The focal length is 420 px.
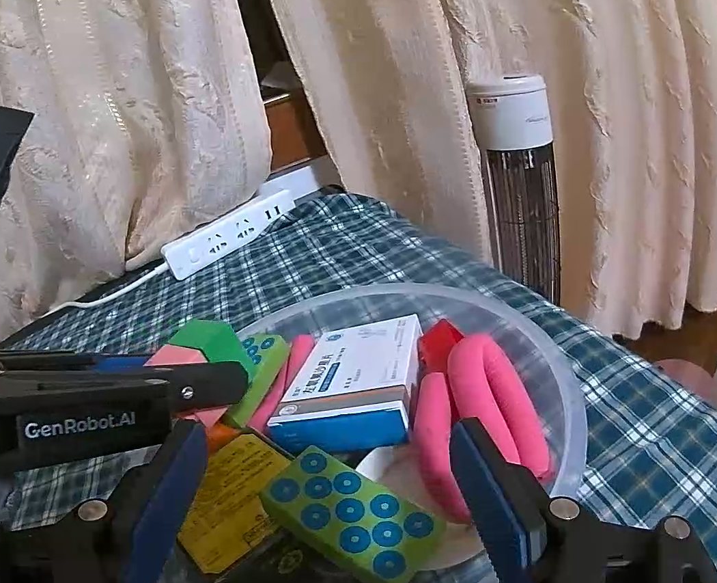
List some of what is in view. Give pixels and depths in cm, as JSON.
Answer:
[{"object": "white-and-blue box", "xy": [353, 379], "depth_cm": 19.7}, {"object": "bowl", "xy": [561, 372], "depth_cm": 17.1}]

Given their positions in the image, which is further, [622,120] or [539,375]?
[622,120]

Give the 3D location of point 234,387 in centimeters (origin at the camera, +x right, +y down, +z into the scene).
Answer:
(-5.3, 4.1, 17.1)

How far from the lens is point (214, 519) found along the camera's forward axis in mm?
143

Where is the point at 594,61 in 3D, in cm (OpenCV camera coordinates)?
(42.0, -40.7, 57.6)

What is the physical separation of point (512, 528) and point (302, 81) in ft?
1.895

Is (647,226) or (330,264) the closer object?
(330,264)

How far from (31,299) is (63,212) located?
19.8 centimetres

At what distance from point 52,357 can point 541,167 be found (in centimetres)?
62.6

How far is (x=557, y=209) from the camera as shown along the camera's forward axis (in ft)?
2.049

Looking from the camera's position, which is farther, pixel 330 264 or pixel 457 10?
pixel 457 10

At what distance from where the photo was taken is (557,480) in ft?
0.417

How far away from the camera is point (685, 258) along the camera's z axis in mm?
912

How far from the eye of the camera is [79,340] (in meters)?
0.433

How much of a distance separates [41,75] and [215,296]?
374mm

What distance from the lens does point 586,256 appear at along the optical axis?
2.606 feet

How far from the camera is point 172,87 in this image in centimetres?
40.1

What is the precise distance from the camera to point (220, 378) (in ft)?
0.531
